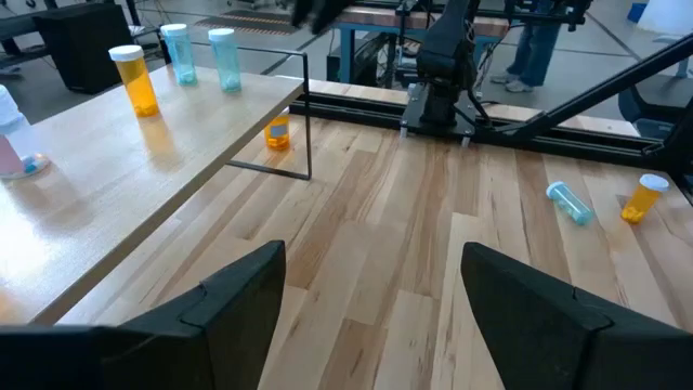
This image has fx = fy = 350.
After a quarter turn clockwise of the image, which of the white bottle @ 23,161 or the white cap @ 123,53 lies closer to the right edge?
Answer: the white cap
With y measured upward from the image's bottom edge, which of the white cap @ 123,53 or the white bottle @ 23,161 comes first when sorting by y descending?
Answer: the white cap
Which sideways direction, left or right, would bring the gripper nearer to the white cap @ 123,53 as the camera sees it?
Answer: left
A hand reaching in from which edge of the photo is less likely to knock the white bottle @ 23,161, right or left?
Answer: right
